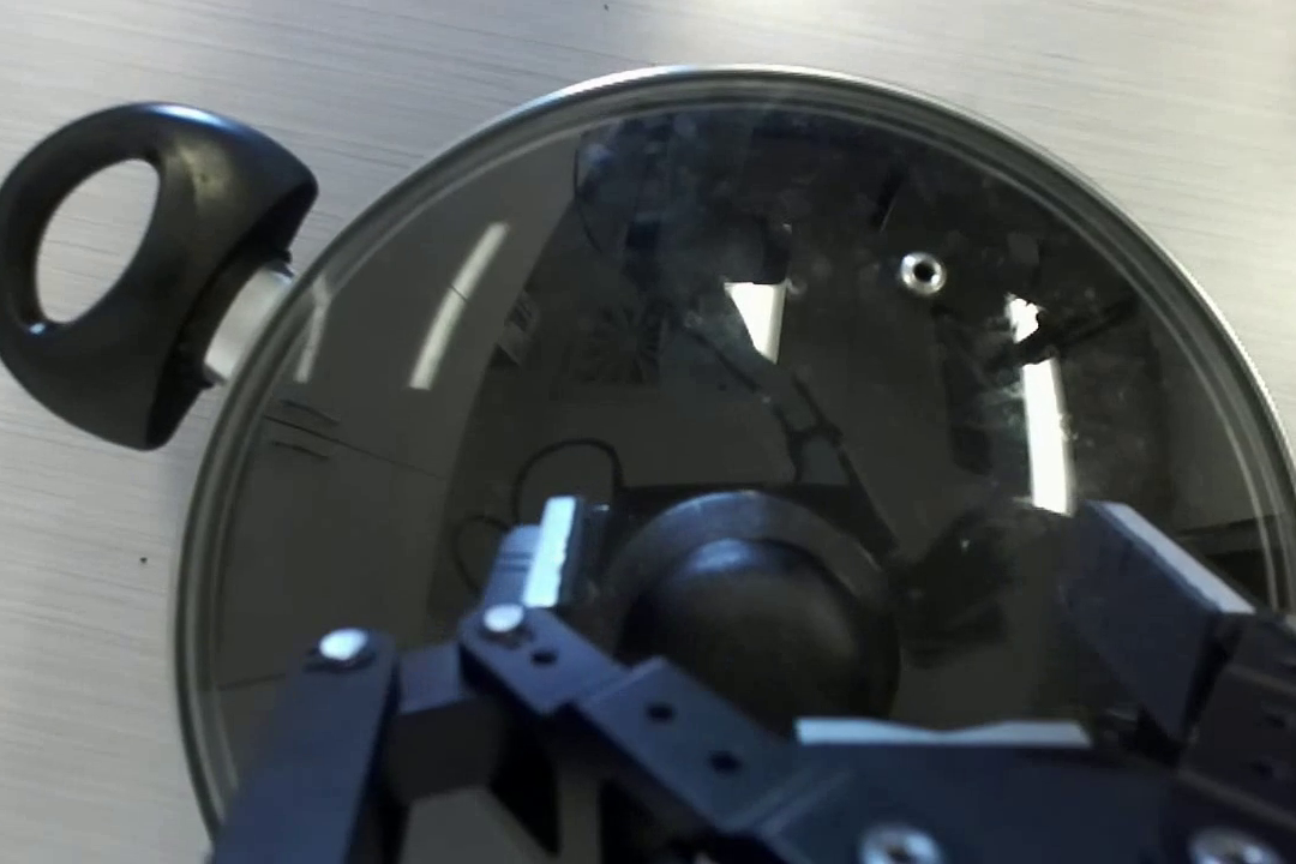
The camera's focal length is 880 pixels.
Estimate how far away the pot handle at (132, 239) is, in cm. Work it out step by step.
Actual size ≈ 8.5 cm
Edges: (33, 397), (212, 115)
Apparent size = sqrt((212 - 33)^2 + (397 - 115)^2) = 334 px
Depth = focal length * actual size / apparent size = 880 * 8.5 / 334 = 22.4 cm
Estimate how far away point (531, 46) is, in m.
0.32
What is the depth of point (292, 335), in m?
0.20
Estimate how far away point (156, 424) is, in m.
0.23
